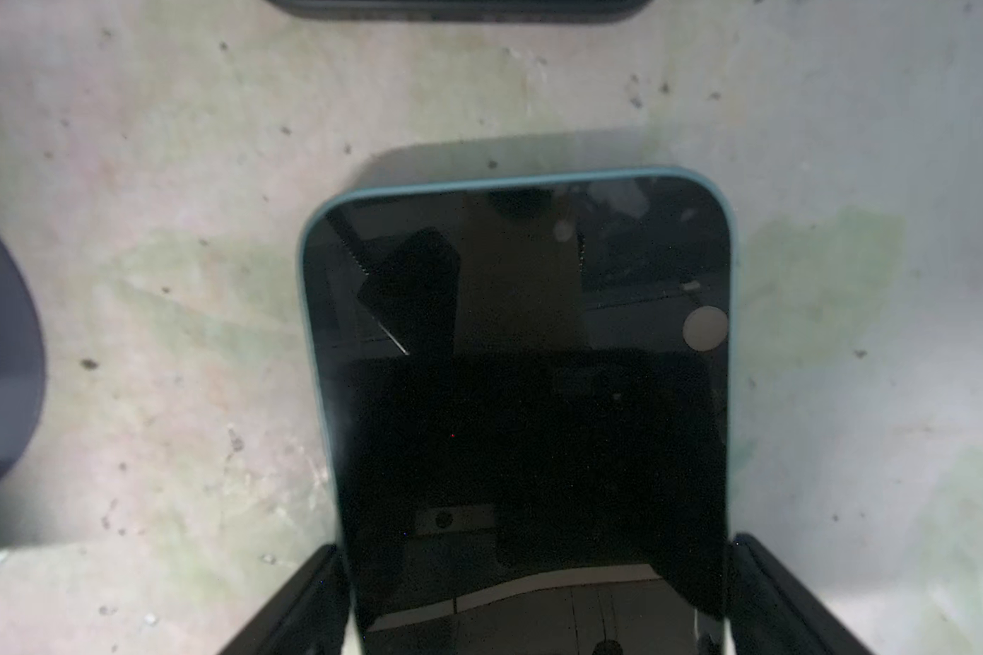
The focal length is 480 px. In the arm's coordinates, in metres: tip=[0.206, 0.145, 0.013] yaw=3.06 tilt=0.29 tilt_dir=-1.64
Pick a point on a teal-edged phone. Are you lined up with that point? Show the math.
Teal-edged phone: at (515, 360)
Spot straight below the gripper: (524, 562)
Error right in the picture ≈ -0.001 m
Error up in the picture ≈ 0.040 m
Picture right, in the arm's axes = (cos(yaw), sin(yaw)) = (cos(3.06), sin(3.06)) = (-0.997, 0.082)
Picture up, in the arm's axes = (-sin(yaw), cos(yaw)) = (-0.082, -0.997)
Move = error right × picture right + error up × picture up = -0.001 × (-0.997, 0.082) + 0.040 × (-0.082, -0.997) = (-0.002, -0.040) m
New position = tip + move = (0.206, 0.145) + (-0.002, -0.040) = (0.204, 0.105) m
Distance to move = √((-0.002)² + (-0.040)²) = 0.040 m
Lined up (within 0.02 m)? 0.040 ≥ 0.02, so no
